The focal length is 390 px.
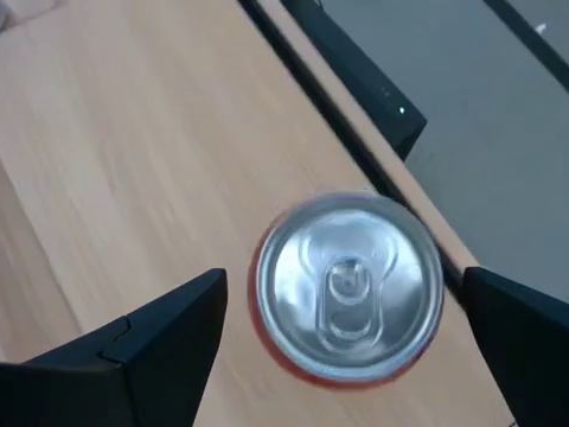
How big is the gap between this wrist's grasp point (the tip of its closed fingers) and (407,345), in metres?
0.026

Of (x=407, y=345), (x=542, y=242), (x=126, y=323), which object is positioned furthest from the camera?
(x=542, y=242)

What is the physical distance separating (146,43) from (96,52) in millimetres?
36

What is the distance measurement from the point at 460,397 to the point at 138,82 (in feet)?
0.956

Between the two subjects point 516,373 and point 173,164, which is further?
point 173,164

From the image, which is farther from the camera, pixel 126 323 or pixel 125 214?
pixel 125 214

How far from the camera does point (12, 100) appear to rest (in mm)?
282

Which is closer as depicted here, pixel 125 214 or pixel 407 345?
pixel 407 345

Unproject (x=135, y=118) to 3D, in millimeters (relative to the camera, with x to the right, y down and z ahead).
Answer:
(-101, -65, 271)

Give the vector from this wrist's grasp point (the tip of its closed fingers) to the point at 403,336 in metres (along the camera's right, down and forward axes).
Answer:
(0.017, 0.017, 0.003)

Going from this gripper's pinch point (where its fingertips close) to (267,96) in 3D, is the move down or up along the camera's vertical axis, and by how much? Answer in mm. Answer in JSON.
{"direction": "up", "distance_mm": 100}

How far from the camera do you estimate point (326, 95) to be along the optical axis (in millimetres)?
297

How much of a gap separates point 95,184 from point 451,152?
3.716 feet

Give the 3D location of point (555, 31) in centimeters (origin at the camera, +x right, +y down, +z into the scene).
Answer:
(94.0, -63.1, 125.9)

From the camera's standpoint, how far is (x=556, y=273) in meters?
1.056

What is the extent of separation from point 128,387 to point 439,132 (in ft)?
4.188

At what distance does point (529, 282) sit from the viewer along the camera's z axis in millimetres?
1056

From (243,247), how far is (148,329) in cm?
17.2

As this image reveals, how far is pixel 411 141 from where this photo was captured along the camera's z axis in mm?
707

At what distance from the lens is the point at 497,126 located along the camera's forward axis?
118.5cm

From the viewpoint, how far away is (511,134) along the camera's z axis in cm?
117.4

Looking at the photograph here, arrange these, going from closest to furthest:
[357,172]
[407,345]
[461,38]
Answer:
[407,345] < [357,172] < [461,38]

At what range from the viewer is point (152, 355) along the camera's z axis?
0.069m

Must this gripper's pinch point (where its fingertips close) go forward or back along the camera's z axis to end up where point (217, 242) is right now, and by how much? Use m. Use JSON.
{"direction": "forward", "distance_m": 0.137}

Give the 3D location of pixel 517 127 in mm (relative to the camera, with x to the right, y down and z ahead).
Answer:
(749, -276, 1179)

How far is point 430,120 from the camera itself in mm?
1206

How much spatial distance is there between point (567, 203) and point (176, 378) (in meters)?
1.358
